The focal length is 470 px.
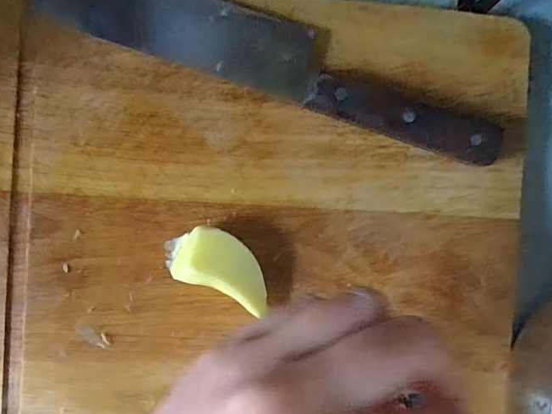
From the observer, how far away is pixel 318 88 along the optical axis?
0.28 m

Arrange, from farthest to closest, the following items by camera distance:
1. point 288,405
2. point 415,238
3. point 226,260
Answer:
point 415,238, point 226,260, point 288,405

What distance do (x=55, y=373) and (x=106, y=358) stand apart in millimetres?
31

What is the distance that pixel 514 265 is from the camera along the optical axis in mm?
312

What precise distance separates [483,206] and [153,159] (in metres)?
0.21

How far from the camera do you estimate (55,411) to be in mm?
277

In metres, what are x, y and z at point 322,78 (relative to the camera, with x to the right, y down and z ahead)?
(0.027, -0.074, 0.284)

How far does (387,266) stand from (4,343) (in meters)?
0.24

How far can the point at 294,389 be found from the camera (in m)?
0.12

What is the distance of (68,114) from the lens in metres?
0.29

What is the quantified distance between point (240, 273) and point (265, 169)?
68 mm

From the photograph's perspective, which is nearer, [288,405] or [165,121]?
[288,405]

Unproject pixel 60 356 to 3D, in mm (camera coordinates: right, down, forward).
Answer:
(-132, 92, 280)

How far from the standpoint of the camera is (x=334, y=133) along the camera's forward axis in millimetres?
305

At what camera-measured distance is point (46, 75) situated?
0.29 meters

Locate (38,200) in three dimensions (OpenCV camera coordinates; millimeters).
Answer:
(-145, -4, 288)

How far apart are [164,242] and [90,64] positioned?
0.12m

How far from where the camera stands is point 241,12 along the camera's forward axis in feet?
0.99

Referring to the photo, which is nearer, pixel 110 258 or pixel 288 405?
pixel 288 405

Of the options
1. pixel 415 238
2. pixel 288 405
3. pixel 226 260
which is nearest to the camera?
pixel 288 405

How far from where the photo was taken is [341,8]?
1.022 ft

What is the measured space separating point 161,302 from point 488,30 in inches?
10.72
